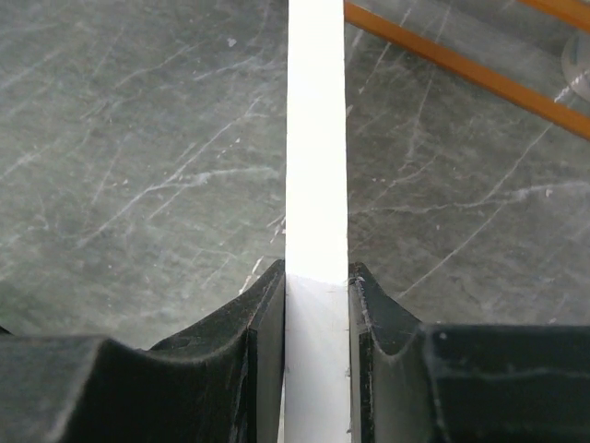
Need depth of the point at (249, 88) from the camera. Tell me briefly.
Around 20.2 inches.
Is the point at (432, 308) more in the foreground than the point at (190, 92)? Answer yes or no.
yes
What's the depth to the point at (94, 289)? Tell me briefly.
19.2 inches from the camera.
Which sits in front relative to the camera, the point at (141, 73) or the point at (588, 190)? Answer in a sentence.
The point at (588, 190) is nearer.
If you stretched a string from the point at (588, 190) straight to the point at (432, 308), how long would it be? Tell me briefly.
~9.4 inches
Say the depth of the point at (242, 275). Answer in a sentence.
The depth is 18.5 inches.
